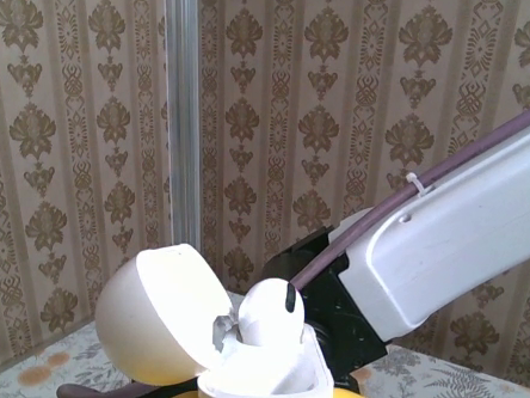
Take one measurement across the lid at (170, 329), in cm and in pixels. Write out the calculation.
Real size ~ 1.9 cm
Opposite edges: (130, 261), (196, 374)
Apparent size = sqrt((196 - 130)**2 + (374 - 261)**2) = 131 px
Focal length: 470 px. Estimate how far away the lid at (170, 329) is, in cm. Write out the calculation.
Distance = focal length * real size / apparent size = 470 * 1.9 / 131 = 6.8 cm
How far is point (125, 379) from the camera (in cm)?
60.4
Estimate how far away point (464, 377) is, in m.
0.63
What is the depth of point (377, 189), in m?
0.71
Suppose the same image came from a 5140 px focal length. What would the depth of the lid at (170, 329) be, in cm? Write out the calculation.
Distance = focal length * real size / apparent size = 5140 * 1.9 / 131 = 74.5 cm
